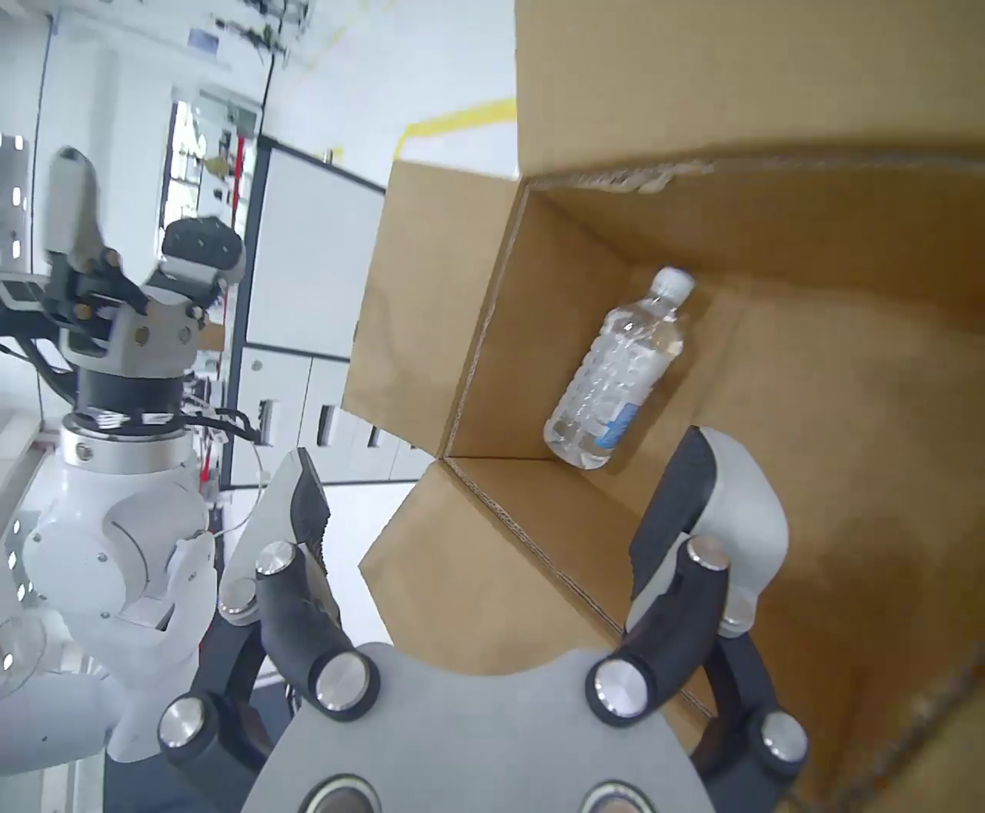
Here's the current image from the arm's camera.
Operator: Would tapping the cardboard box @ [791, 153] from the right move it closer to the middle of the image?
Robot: yes
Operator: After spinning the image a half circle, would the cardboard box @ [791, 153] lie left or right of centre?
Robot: left
